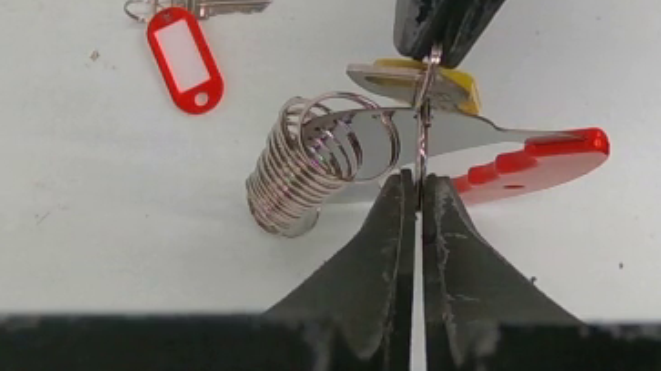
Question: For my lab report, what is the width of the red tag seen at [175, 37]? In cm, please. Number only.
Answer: 2.1

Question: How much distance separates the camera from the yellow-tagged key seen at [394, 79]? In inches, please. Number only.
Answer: 5.4

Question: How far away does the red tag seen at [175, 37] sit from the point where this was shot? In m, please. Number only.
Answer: 0.300

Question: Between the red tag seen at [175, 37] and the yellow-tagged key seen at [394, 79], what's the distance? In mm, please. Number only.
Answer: 191

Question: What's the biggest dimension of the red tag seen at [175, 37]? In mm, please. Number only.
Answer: 49

